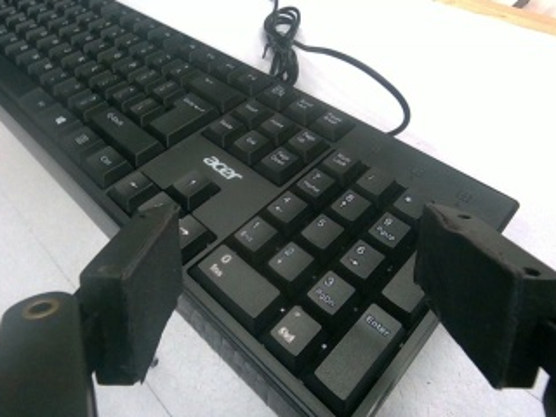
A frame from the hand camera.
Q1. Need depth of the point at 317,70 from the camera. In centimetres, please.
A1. The camera is 27.5 cm from the point at 317,70.

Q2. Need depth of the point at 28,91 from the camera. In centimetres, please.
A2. The camera is 22.2 cm from the point at 28,91.

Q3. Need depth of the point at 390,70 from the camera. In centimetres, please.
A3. The camera is 27.8 cm from the point at 390,70.

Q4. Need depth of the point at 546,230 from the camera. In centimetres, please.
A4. The camera is 17.9 cm from the point at 546,230.

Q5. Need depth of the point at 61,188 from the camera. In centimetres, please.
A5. The camera is 19.4 cm from the point at 61,188.

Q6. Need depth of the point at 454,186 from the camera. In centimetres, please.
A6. The camera is 17.2 cm from the point at 454,186.

